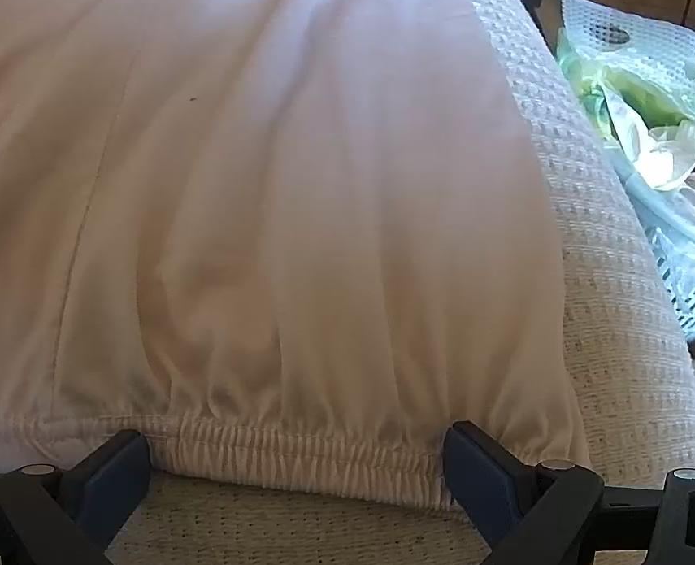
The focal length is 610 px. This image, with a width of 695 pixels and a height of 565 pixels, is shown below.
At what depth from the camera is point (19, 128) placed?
162mm

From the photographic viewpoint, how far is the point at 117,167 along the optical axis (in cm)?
16.2

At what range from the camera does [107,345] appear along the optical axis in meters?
0.143

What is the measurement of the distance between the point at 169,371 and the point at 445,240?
0.079 m

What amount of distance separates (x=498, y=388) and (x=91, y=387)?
0.333ft

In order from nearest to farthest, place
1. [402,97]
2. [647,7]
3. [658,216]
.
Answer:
[402,97], [658,216], [647,7]

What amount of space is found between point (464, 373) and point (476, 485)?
0.131 feet

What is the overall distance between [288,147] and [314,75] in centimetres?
3.2

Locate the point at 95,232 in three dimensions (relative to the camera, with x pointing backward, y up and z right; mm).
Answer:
(-151, 14, -67)

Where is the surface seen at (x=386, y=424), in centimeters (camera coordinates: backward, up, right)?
(-14.3, -3.4, 1.0)

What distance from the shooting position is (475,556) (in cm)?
14.6

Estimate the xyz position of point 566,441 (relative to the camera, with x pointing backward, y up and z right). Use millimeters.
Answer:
(-132, -37, 52)

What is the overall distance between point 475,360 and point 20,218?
131 millimetres

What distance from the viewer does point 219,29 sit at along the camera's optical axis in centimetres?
19.4

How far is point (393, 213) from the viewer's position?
0.161m

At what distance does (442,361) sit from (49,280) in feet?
0.344

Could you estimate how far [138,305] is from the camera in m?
0.147

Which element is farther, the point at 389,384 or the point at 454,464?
the point at 389,384

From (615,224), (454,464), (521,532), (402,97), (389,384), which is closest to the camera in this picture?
(521,532)

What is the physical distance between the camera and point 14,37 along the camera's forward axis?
191mm

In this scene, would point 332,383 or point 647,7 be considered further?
point 647,7

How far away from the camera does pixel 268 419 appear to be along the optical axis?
144 millimetres

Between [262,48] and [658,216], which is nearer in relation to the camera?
[262,48]
